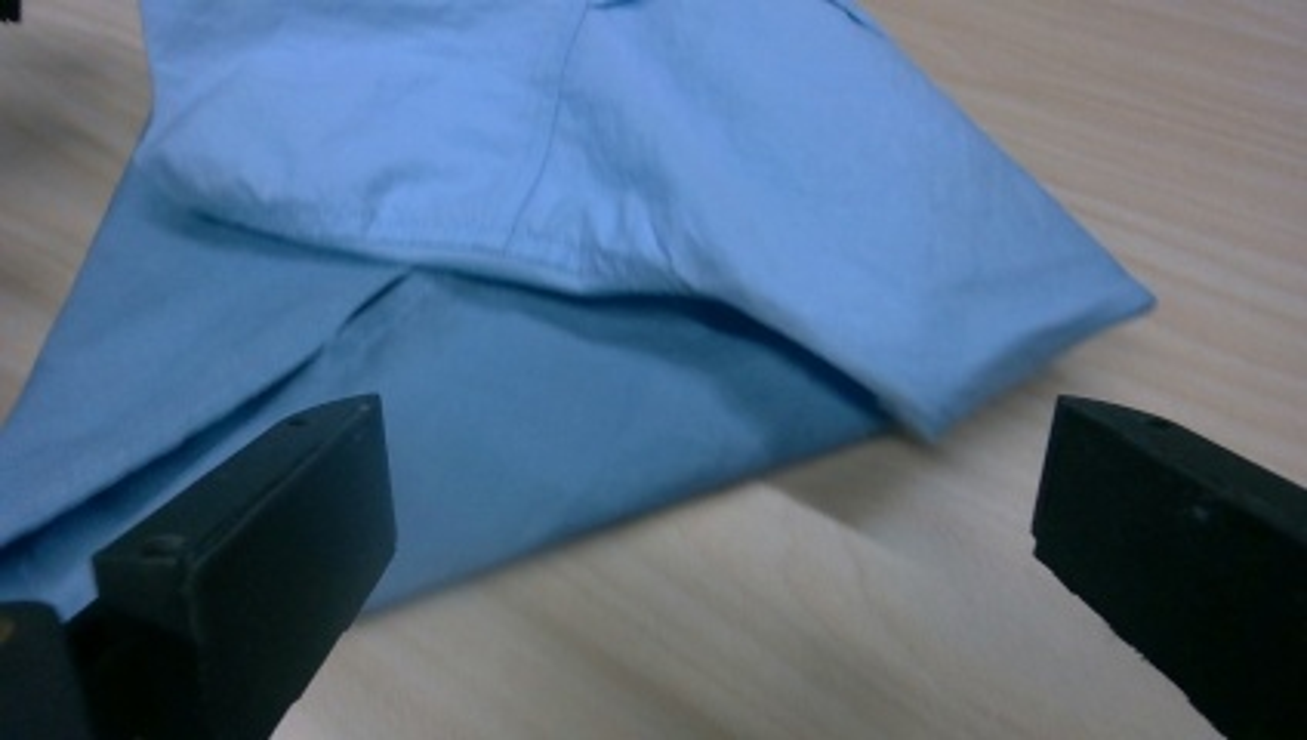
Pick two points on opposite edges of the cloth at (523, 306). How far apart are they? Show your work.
Real span ≈ 26.5 cm
Endpoints: (66, 306), (1148, 306)
Apparent span = 1148 - 66 = 1082 px
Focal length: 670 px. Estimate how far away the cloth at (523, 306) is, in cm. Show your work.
Depth = focal length · real span / apparent span = 670 · 26.5 / 1082 = 16.4 cm
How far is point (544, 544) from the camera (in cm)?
13.3
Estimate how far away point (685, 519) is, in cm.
13.6
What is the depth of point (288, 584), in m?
0.064
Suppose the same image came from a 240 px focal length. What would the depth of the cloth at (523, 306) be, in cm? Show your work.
Depth = focal length · real span / apparent span = 240 · 26.5 / 1082 = 5.9 cm
